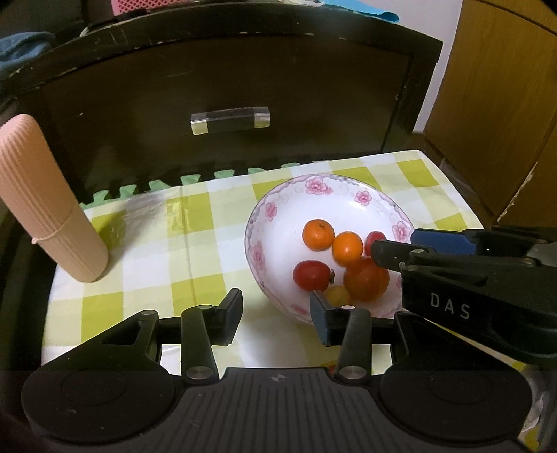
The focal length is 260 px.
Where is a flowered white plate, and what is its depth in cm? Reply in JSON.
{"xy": [345, 202], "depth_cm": 29.8}
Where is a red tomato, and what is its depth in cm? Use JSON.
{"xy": [310, 274], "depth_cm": 22.7}
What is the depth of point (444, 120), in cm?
69.4
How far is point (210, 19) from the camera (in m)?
0.177
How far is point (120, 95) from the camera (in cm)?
21.4
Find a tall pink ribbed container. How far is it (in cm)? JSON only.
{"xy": [59, 213], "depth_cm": 15.6}
